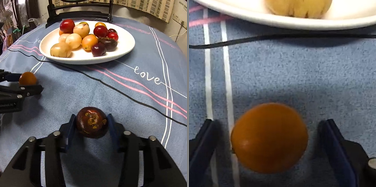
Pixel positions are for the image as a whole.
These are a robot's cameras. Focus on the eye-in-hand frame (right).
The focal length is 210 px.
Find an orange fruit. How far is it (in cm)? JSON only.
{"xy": [269, 137], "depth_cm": 9.4}
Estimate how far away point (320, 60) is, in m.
0.140
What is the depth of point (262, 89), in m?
0.132
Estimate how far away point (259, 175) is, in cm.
11.0
